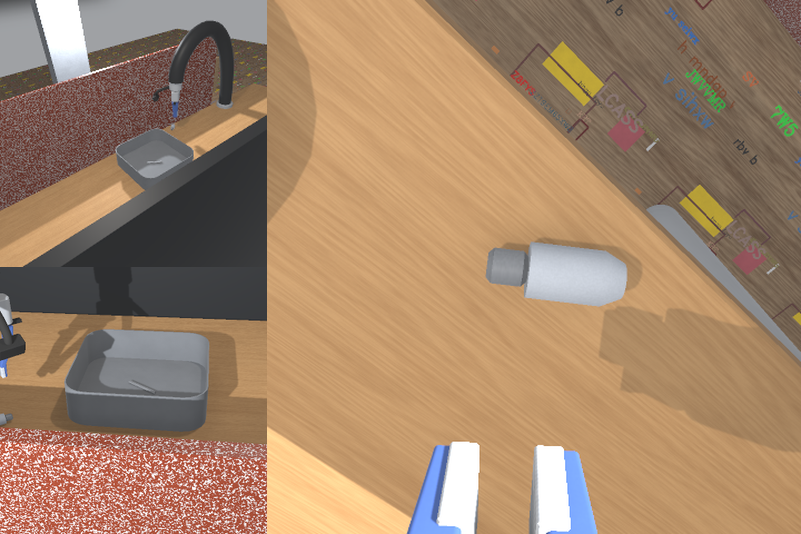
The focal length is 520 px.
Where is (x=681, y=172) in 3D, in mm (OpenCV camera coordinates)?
(287, -183, 1032)

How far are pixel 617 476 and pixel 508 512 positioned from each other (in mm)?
54

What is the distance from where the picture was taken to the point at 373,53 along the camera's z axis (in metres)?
0.160

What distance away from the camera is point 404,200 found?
7.04 inches

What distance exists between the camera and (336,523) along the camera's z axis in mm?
242

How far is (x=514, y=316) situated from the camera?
0.198 meters

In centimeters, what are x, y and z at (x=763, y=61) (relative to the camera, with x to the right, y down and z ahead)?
(41.0, -36.7, 95.3)

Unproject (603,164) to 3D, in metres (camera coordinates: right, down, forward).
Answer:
(0.135, -0.200, 1.021)

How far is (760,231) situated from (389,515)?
1015 mm

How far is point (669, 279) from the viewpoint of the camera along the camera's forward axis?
0.194m

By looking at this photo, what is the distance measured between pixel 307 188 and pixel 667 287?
0.133 m

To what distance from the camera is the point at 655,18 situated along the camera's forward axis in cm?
91.9

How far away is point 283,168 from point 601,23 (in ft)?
2.846

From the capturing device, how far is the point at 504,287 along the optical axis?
7.61 inches

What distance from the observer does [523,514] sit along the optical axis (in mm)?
241

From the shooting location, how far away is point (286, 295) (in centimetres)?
19.3
